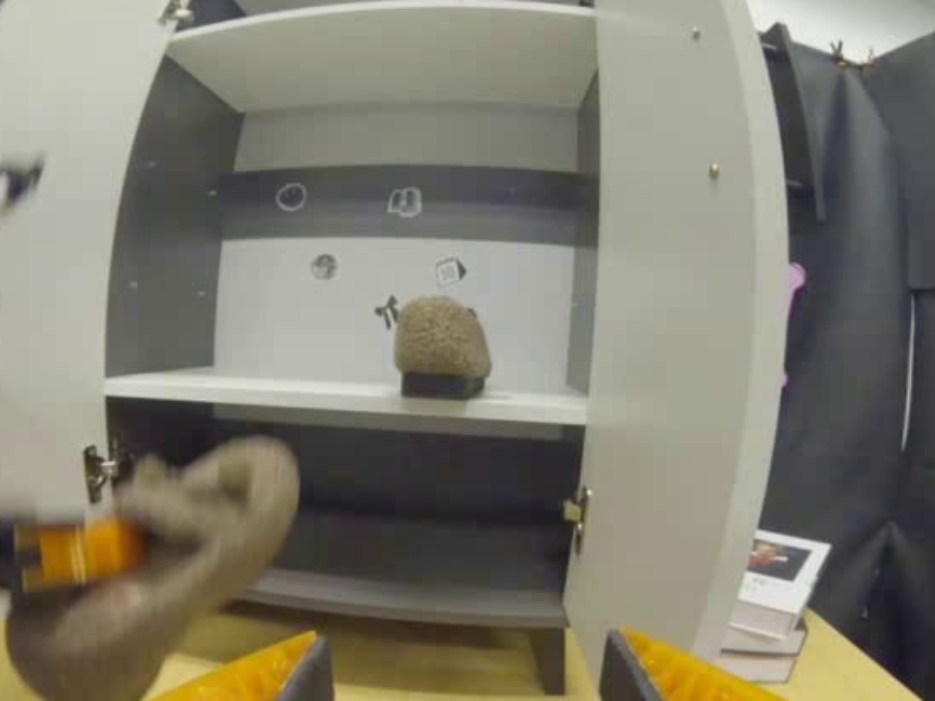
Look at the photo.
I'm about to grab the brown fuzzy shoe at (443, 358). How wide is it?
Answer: about 7.1 cm
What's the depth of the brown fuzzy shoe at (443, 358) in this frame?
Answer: about 39.8 cm
